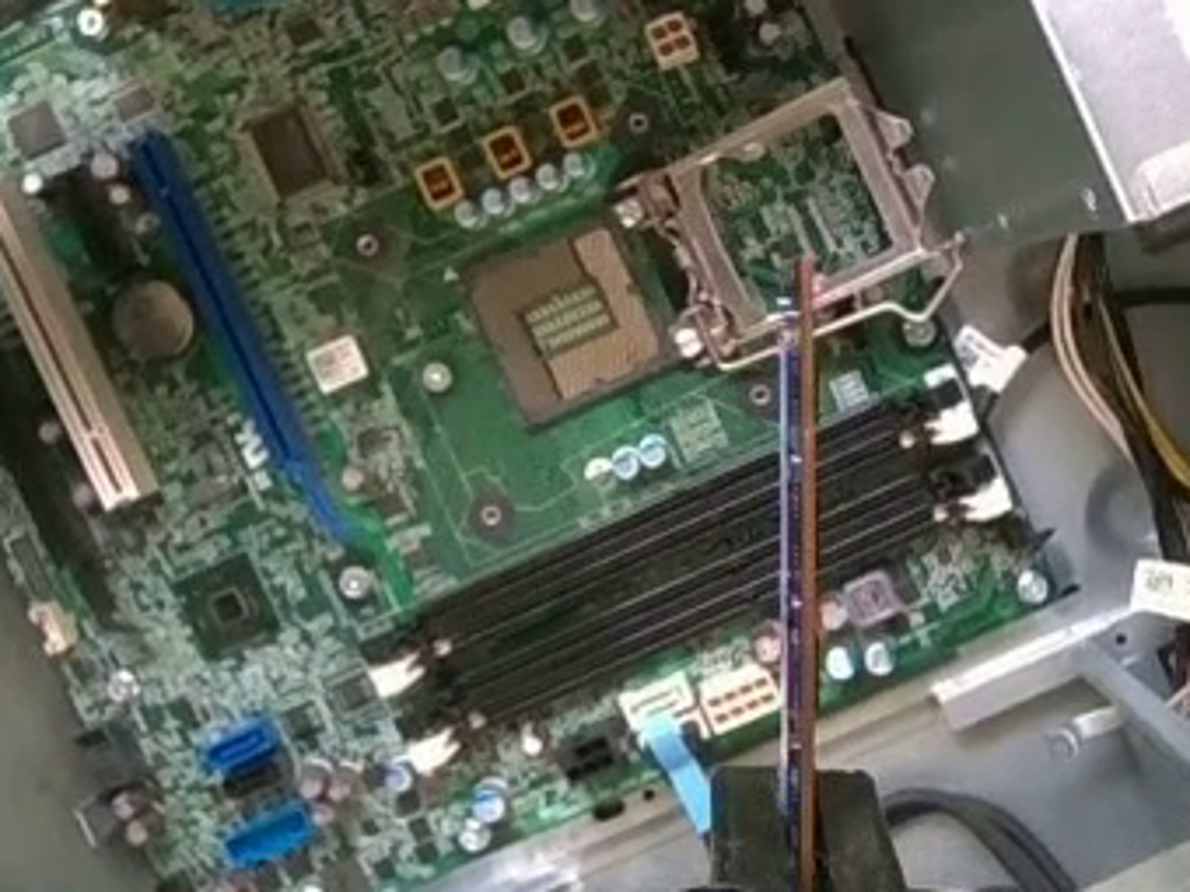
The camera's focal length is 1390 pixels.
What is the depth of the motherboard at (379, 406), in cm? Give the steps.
True span ≈ 25.0 cm
Endpoints: (8, 560), (927, 181)
Apparent span = √((927 − 8)² + (560 − 181)²) = 994 px
Distance = focal length × true span / apparent span = 1390 × 25.0 / 994 = 35.0 cm
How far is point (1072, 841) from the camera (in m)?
0.371
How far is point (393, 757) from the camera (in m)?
0.356
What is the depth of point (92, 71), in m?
0.346
